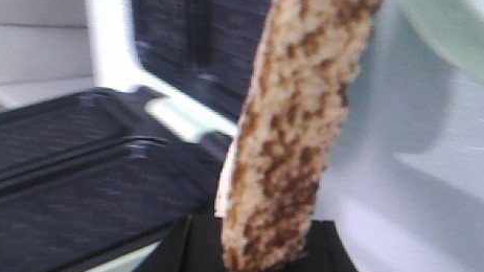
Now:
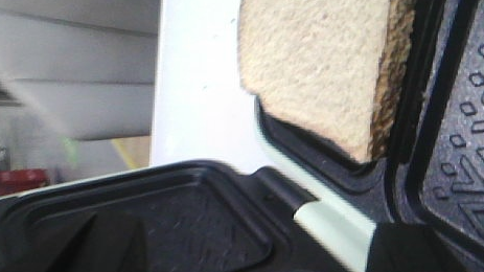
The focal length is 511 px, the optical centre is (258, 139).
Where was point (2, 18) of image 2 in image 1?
out of view
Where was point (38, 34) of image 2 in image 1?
[6, 38]
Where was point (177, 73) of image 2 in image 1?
[109, 45]
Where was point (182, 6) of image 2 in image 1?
out of view
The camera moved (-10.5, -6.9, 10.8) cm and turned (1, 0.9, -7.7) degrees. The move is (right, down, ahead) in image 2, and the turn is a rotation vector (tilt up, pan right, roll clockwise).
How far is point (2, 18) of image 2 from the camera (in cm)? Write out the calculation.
Match in image 1: out of view, so can't triangulate
Depth ≈ 111.5 cm
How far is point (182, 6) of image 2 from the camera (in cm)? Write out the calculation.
Match in image 1: out of view, so can't triangulate
Depth ≈ 59.8 cm
